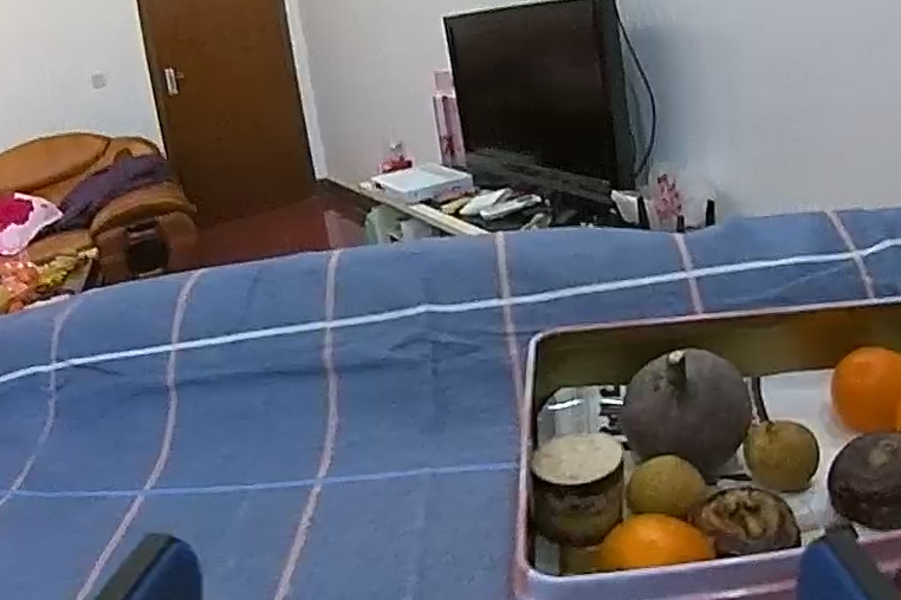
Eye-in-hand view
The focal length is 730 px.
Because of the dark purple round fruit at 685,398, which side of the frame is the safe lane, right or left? left
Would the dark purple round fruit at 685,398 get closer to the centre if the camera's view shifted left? no
